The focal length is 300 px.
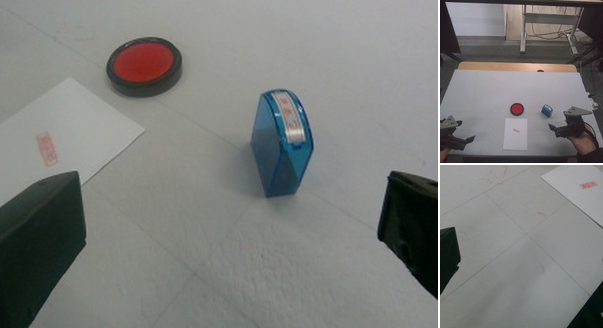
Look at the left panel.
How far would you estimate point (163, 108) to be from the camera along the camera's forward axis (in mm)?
253

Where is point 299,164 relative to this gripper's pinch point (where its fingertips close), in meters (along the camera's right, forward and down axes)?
(0.044, 0.064, -0.006)

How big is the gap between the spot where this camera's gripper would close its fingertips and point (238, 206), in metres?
0.095

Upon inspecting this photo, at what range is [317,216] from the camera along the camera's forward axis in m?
0.200

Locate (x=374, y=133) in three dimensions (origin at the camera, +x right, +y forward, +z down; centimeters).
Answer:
(12.0, 23.7, -2.4)

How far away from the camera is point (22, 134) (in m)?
0.239

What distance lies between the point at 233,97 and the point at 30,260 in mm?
218

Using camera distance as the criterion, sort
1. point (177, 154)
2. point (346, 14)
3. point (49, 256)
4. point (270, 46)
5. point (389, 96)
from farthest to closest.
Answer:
1. point (346, 14)
2. point (270, 46)
3. point (389, 96)
4. point (177, 154)
5. point (49, 256)

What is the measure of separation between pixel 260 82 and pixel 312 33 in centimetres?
9.1

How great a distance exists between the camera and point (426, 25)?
309 mm

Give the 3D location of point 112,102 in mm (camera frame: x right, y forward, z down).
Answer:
(-93, 257, -54)

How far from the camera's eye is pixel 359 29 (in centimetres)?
30.7

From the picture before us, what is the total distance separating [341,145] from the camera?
0.231m

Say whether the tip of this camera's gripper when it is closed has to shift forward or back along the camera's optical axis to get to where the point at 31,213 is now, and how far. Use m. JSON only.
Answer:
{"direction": "back", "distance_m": 0.049}

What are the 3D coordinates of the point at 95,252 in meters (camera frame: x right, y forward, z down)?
(-0.080, 0.187, 0.057)

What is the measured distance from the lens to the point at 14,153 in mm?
229

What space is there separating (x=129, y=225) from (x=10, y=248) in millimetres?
144

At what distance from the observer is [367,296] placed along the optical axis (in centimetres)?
17.4

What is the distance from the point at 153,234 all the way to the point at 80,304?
58 millimetres

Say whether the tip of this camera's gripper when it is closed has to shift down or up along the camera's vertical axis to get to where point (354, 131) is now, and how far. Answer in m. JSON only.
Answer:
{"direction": "up", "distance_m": 0.031}

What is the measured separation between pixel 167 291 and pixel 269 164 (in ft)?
0.326

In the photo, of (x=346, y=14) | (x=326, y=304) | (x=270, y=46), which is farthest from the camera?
(x=346, y=14)

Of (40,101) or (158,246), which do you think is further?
(40,101)

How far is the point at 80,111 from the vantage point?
252 millimetres

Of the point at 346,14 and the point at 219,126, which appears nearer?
the point at 219,126

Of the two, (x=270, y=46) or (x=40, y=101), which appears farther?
(x=270, y=46)

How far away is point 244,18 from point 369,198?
0.227m
